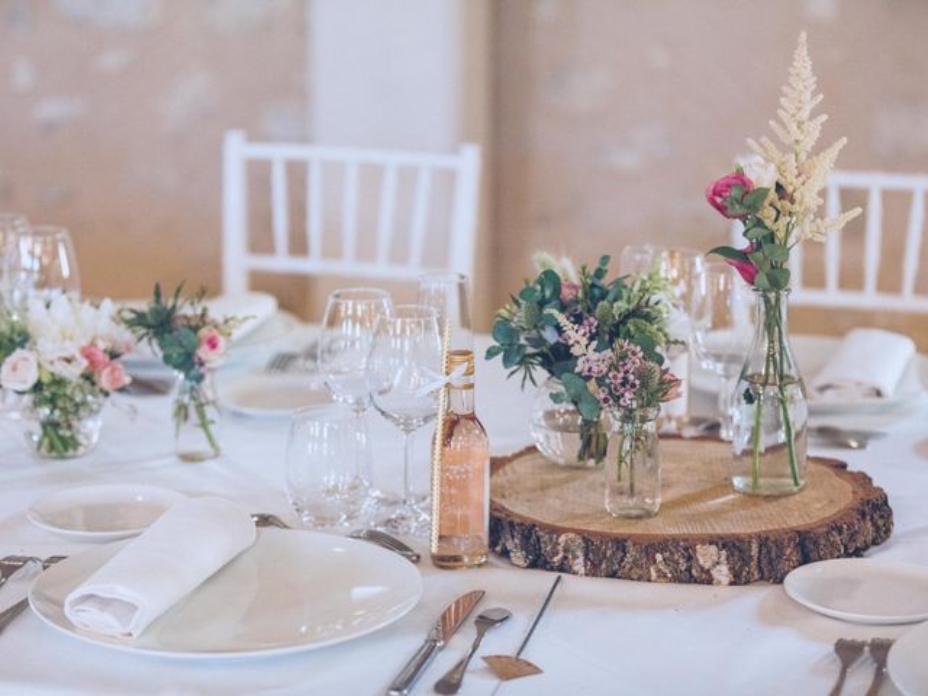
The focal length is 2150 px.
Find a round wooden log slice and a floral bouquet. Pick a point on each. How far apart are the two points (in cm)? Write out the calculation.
Round wooden log slice: pixel (682, 522), depth ≈ 173.2 cm
Floral bouquet: pixel (772, 242), depth ≈ 174.0 cm
Gap across the image ≈ 23.8 cm
Depth gap = 174.0 − 173.2 = 0.8 cm
Straight-line distance = √(gap across the image² + depth gap²) = √(23.8² + 0.8²) = 23.8 cm
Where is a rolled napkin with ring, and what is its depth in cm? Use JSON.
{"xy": [160, 567], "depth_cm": 158.5}
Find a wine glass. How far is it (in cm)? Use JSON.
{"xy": [406, 392], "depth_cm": 178.7}
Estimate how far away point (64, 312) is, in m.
1.998
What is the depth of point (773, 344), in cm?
180.5
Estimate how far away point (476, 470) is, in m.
1.706
